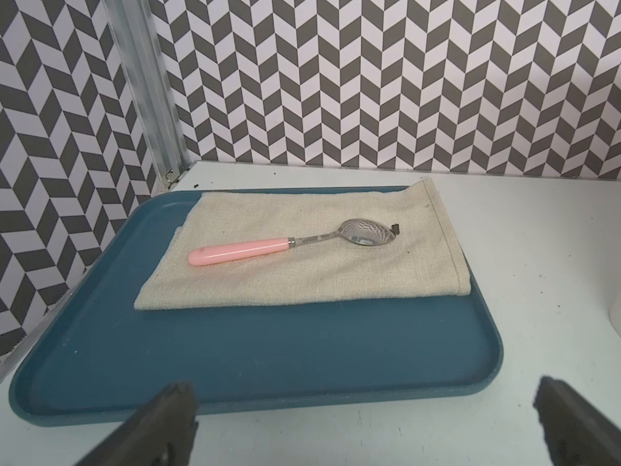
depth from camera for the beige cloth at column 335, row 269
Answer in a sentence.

Relative to the camera, the beige cloth sits at a depth of 11.6in.

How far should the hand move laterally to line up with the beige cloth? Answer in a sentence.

Centering the tool tip on the beige cloth calls for a sideways translation of 0.4in left.

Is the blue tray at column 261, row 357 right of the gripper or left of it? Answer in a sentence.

In this image, the blue tray sits on the gripper's left.

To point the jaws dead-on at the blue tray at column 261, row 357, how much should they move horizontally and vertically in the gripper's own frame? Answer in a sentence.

The in-plane displacement from the gripper axis to the blue tray at column 261, row 357 amounts to 2.3in left and 4.8in down.

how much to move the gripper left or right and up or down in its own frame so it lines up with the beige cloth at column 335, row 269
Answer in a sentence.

The alignment correction needed for the beige cloth at column 335, row 269 in the gripper's own frame is 0.4in left and 4.1in down.

